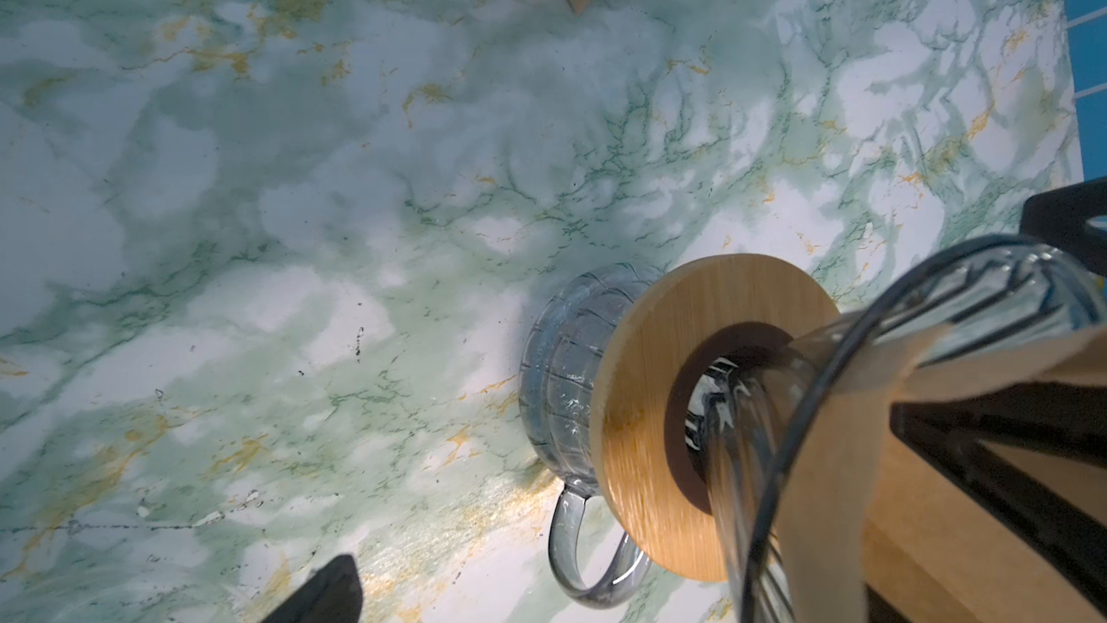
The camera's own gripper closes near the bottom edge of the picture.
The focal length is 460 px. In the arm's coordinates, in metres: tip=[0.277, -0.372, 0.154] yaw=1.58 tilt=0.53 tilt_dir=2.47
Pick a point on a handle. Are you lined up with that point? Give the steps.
Handle: pixel (628, 568)
Spot straight below the gripper: (475, 408)
Offset right in the image ≈ 0.084 m
Offset up in the image ≈ -0.094 m
Image right, in the arm's axes = (cos(yaw), sin(yaw)) = (cos(1.58), sin(1.58)) = (-0.009, 1.000)
Image up, in the arm's axes = (-sin(yaw), cos(yaw)) = (-1.000, -0.009)
Move = offset right × image right + offset up × image up = 0.084 × (-0.009, 1.000) + (-0.094) × (-1.000, -0.009) = (0.093, 0.085) m
Target = tip + move = (0.277, -0.372) + (0.093, 0.085) = (0.370, -0.287) m
Length of the move = √(0.093² + 0.085²) = 0.126 m
Lined up (within 0.02 m)? 0.126 ≥ 0.02, so no
